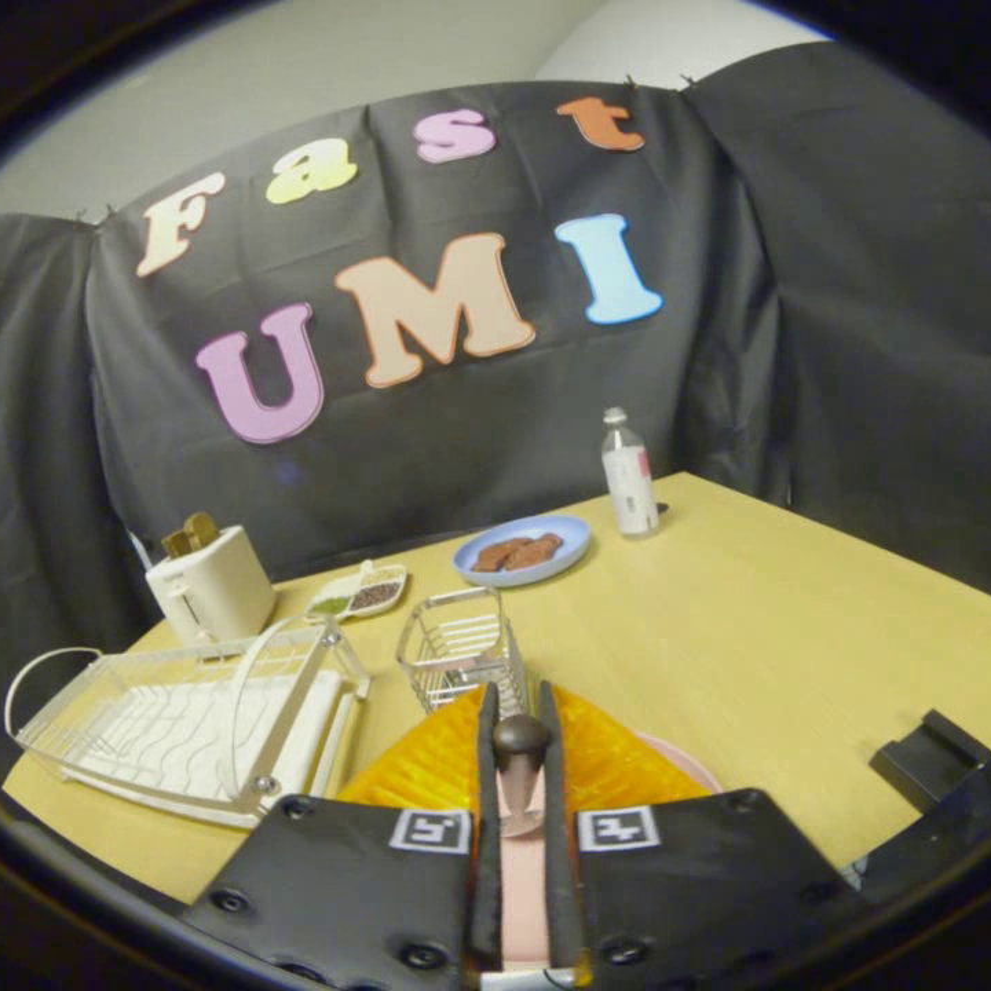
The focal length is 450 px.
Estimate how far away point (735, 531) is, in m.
0.560
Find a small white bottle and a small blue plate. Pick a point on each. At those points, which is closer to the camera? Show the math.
Small white bottle: pixel (620, 452), depth ≈ 60.2 cm
Small blue plate: pixel (529, 527), depth ≈ 73.3 cm
Depths: 60.2 < 73.3
Answer: small white bottle
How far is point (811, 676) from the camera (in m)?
0.291
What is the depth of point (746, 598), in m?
0.425
